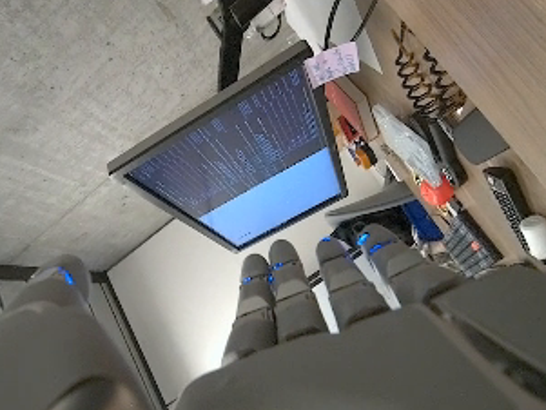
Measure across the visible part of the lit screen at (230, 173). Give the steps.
Physical span: about 33.2 cm
Opposite edges: (172, 204), (320, 127)
Span in pixels = sqrt((320 - 172)^2 + (204 - 127)^2) = 167 px
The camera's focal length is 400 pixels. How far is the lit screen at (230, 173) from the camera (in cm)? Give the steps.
Distance from the camera = focal length * physical span / span in pixels = 400 * 33.2 / 167 = 79.5 cm
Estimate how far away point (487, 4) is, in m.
0.338
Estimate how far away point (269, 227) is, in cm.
115.6
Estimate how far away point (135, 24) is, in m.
1.248
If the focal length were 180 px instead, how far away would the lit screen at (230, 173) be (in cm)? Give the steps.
Distance from the camera = focal length * physical span / span in pixels = 180 * 33.2 / 167 = 35.8 cm
